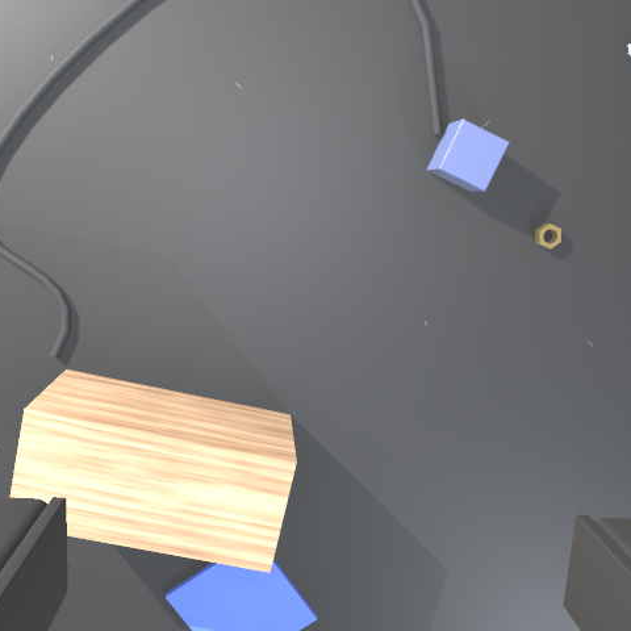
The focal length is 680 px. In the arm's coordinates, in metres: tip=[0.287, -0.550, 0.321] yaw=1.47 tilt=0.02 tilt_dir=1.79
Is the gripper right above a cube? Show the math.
Cube: pixel (468, 155)
Going straight down, the gripper lands at: (275, 282)
Gap right in the picture: about 0.099 m
Gap up in the picture: about 0.076 m
Picture right, in the arm's axes = (cos(yaw), sin(yaw)) = (cos(1.47), sin(1.47)) = (0.101, 0.995)
Picture up, in the arm's axes = (-sin(yaw), cos(yaw)) = (-0.995, 0.101)
Move = gap right * picture right + gap up * picture up = 0.099 * (0.101, 0.995) + 0.076 * (-0.995, 0.101) = (-0.066, 0.106) m
Goal = tip + move = (0.287, -0.550) + (-0.066, 0.106) = (0.221, -0.444) m
Distance to move = sqrt((-0.066)^2 + 0.106^2) = 0.125 m
Lined up (within 0.02 m)? 0.125 >= 0.02, so no
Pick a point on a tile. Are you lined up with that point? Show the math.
Tile: pixel (241, 600)
Going straight down, the gripper lands at: (275, 282)
Gap right in the picture: about -0.013 m
Gap up in the picture: about -0.203 m
Picture right, in the arm's axes = (cos(yaw), sin(yaw)) = (cos(1.47), sin(1.47)) = (0.101, 0.995)
Picture up, in the arm's axes = (-sin(yaw), cos(yaw)) = (-0.995, 0.101)
Move = gap right * picture right + gap up * picture up = -0.013 * (0.101, 0.995) + (-0.203) * (-0.995, 0.101) = (0.201, -0.033) m
Goal = tip + move = (0.287, -0.550) + (0.201, -0.033) = (0.488, -0.583) m
Distance to move = sqrt(0.201^2 + (-0.033)^2) = 0.204 m
Lined up (within 0.02 m)? 0.204 >= 0.02, so no
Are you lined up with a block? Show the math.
Block: pixel (159, 468)
Going straight down, the gripper lands at: (275, 282)
Gap right in the picture: about -0.056 m
Gap up in the picture: about -0.086 m
Picture right, in the arm's axes = (cos(yaw), sin(yaw)) = (cos(1.47), sin(1.47)) = (0.101, 0.995)
Picture up, in the arm's axes = (-sin(yaw), cos(yaw)) = (-0.995, 0.101)
Move = gap right * picture right + gap up * picture up = -0.056 * (0.101, 0.995) + (-0.086) * (-0.995, 0.101) = (0.080, -0.064) m
Goal = tip + move = (0.287, -0.550) + (0.080, -0.064) = (0.367, -0.614) m
Distance to move = sqrt(0.080^2 + (-0.064)^2) = 0.102 m
Lined up (within 0.02 m)? 0.102 >= 0.02, so no
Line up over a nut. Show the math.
Nut: pixel (543, 230)
Going straight down, the gripper lands at: (275, 282)
Gap right in the picture: about 0.153 m
Gap up in the picture: about 0.038 m
Picture right, in the arm's axes = (cos(yaw), sin(yaw)) = (cos(1.47), sin(1.47)) = (0.101, 0.995)
Picture up, in the arm's axes = (-sin(yaw), cos(yaw)) = (-0.995, 0.101)
Move = gap right * picture right + gap up * picture up = 0.153 * (0.101, 0.995) + 0.038 * (-0.995, 0.101) = (-0.022, 0.156) m
Goal = tip + move = (0.287, -0.550) + (-0.022, 0.156) = (0.265, -0.394) m
Distance to move = sqrt((-0.022)^2 + 0.156^2) = 0.158 m
Lined up before moving (within 0.02 m)? 0.158 >= 0.02, so no
